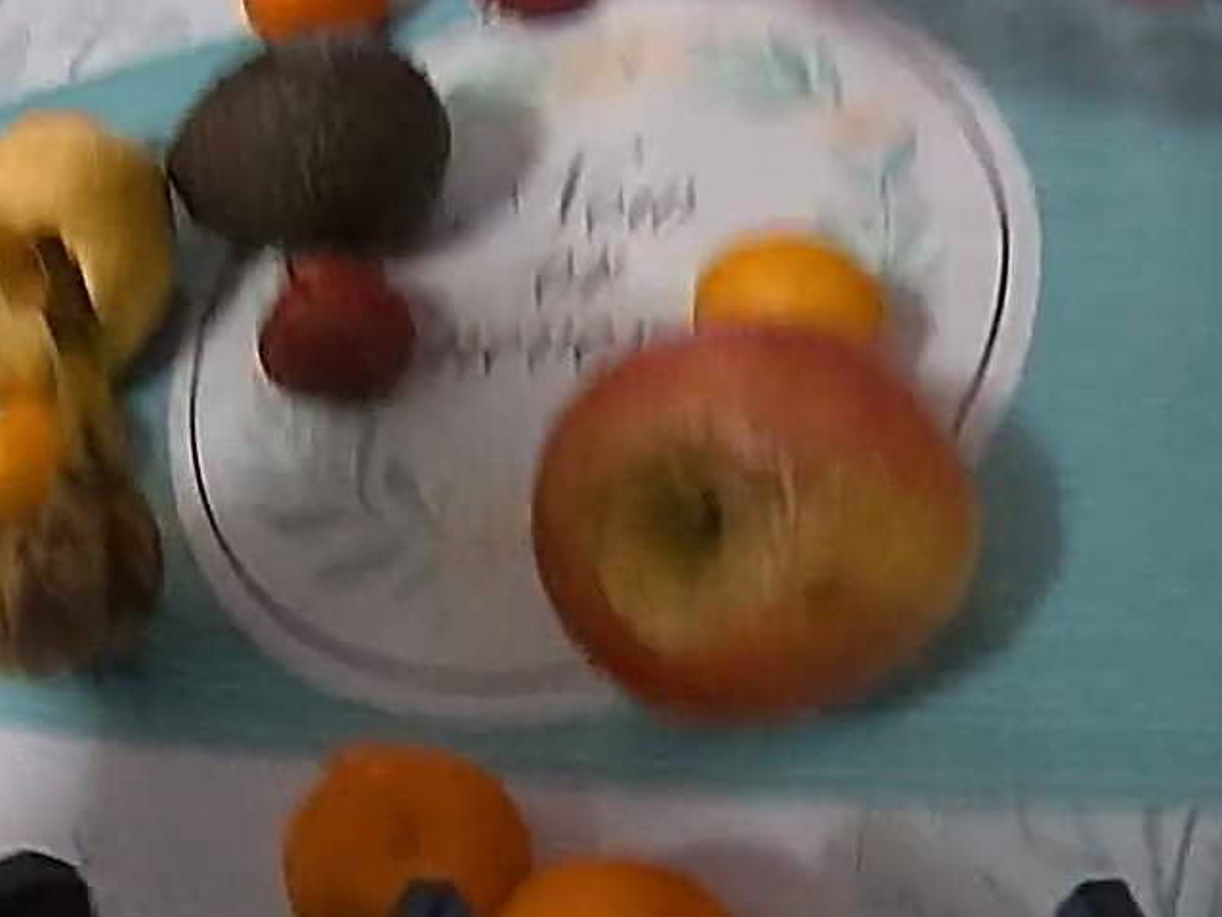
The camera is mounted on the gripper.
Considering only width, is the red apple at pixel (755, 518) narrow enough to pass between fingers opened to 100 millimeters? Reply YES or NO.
YES.
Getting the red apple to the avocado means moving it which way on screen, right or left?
Left.
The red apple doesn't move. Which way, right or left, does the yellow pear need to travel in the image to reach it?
Right.
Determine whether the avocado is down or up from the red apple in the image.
Up.
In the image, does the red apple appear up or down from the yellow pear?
Down.
